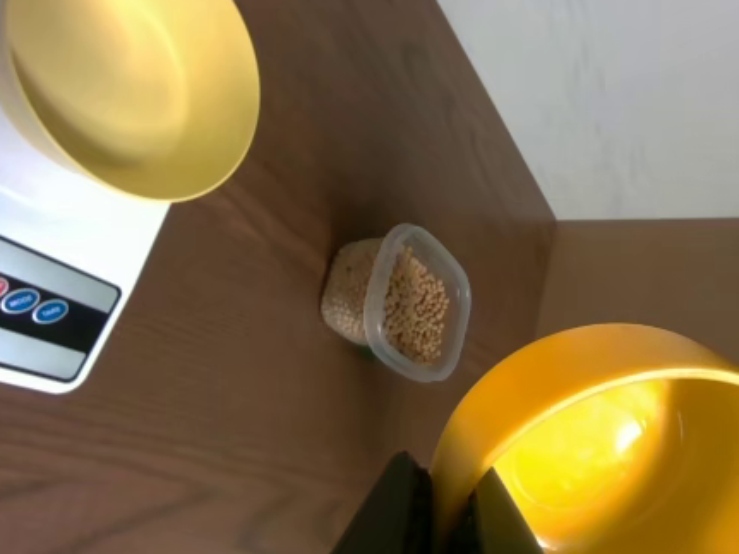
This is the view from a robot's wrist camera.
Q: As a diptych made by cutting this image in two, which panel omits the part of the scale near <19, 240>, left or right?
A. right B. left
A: A.
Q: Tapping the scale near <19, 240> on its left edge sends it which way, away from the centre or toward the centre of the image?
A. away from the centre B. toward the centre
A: B.
